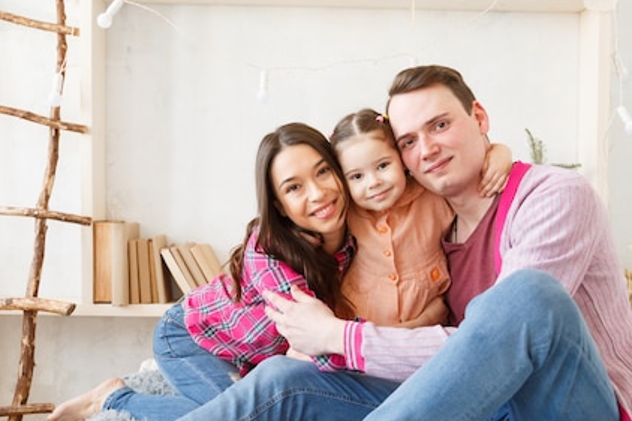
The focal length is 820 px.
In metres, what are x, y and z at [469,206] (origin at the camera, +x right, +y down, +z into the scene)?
(0.33, -0.01, 1.78)

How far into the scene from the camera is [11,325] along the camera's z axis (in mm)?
3086

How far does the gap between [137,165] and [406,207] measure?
149cm

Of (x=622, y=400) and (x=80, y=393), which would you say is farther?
(x=80, y=393)

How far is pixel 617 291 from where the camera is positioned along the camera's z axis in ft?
5.15

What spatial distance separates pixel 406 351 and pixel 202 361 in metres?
0.72

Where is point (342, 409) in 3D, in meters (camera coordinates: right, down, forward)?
(0.05, 0.39, 1.61)

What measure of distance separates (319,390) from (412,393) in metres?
0.32

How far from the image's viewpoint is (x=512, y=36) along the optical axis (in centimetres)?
306

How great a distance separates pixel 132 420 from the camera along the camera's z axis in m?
1.97

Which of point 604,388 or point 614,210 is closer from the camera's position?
point 604,388

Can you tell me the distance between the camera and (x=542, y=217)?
1.54m

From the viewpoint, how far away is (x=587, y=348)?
132cm

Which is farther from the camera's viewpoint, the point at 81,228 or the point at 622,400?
the point at 81,228

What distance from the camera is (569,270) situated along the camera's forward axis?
151 centimetres

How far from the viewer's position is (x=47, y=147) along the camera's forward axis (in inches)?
121

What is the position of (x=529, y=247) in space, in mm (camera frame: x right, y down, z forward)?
(396, 70, 1523)

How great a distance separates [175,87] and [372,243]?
1475 millimetres

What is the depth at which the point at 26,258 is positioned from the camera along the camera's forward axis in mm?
3061

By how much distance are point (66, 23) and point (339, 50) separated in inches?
39.6

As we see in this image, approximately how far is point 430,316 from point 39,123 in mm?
1721
